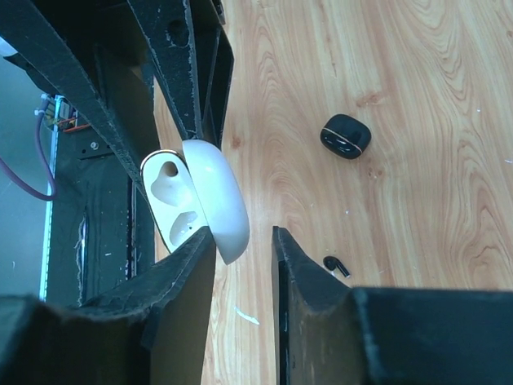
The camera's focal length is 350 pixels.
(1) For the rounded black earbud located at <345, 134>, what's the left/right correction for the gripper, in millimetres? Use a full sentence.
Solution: The lateral move that lines the hand up with the rounded black earbud located at <345, 134> is 108 mm to the right.
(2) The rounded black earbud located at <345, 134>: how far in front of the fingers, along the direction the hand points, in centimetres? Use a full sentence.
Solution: Ignoring sideways offset, the rounded black earbud located at <345, 134> is ahead of the fingertips along the tool axis by 22.0 cm.
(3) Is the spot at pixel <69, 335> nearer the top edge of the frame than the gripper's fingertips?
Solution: No.
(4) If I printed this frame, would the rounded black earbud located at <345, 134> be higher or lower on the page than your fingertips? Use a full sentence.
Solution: In the frame, the rounded black earbud located at <345, 134> appears higher than the fingertips.
